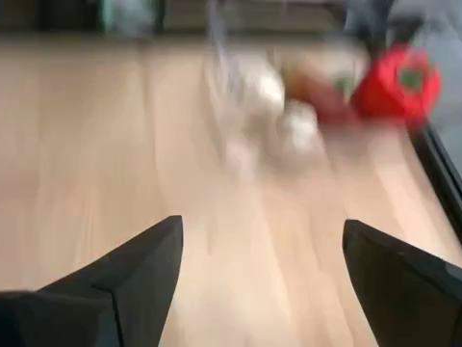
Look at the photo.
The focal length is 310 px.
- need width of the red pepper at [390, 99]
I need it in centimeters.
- About 6.8 centimeters across.
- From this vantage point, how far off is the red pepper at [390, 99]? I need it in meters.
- Close to 0.297 meters.
